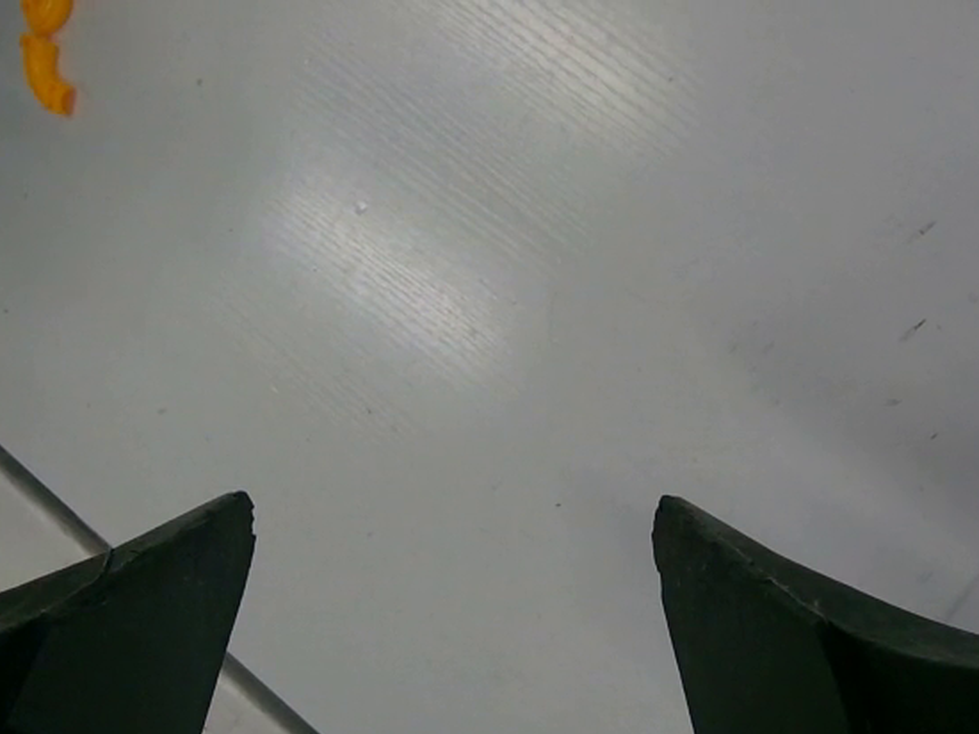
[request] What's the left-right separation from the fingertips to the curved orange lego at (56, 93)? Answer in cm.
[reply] Estimate: 22.3 centimetres to the left.
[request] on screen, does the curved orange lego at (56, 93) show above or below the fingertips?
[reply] In the image, the curved orange lego at (56, 93) is above the fingertips.
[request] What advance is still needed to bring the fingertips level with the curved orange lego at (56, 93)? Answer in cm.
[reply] 29.2 centimetres ahead.
